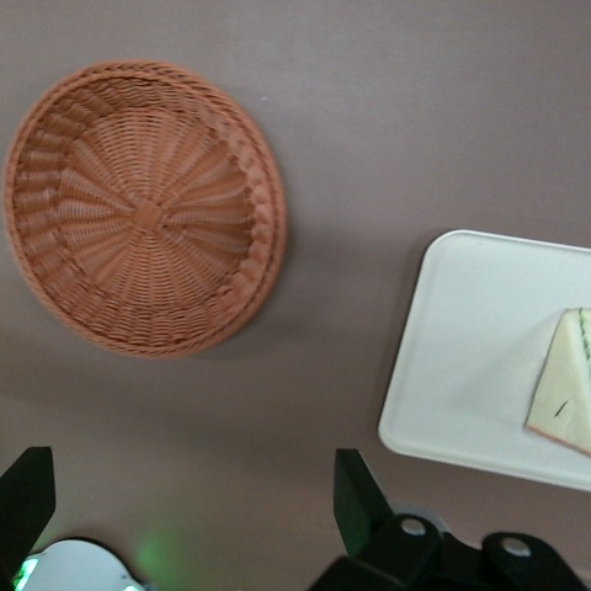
From the jaws, how far left or right is the tray near (x=464, y=357)?

26.3 centimetres right

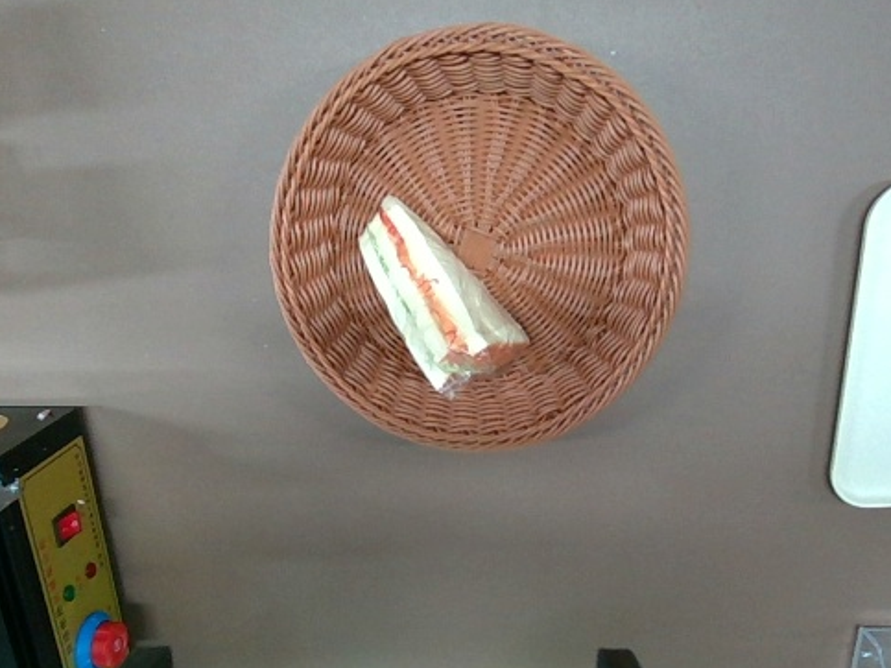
From the jaws, how far left or right is the sandwich?

1.1 centimetres right

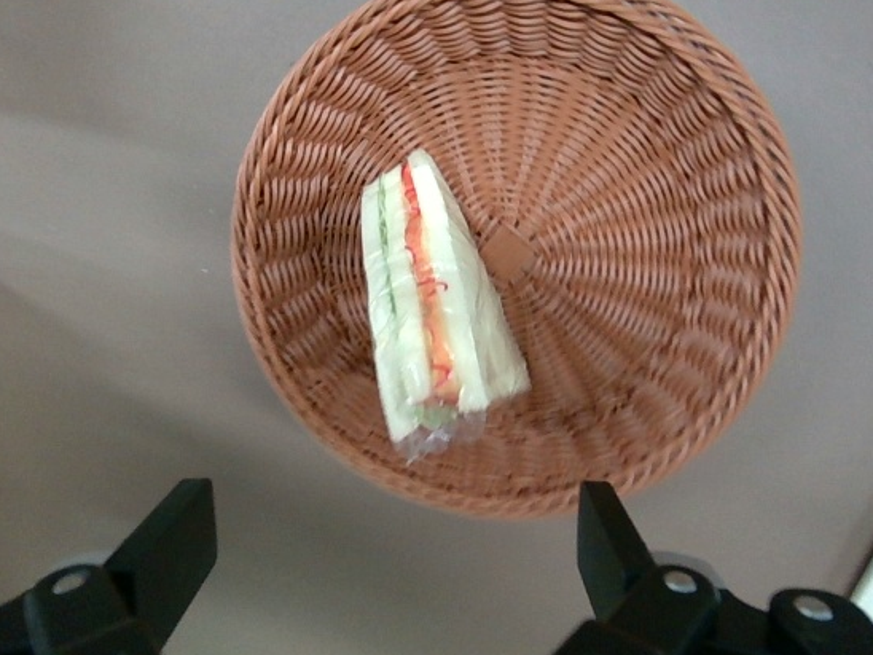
From the jaws, how far left or right is the reddish-brown wicker basket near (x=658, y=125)?

13.0 centimetres right

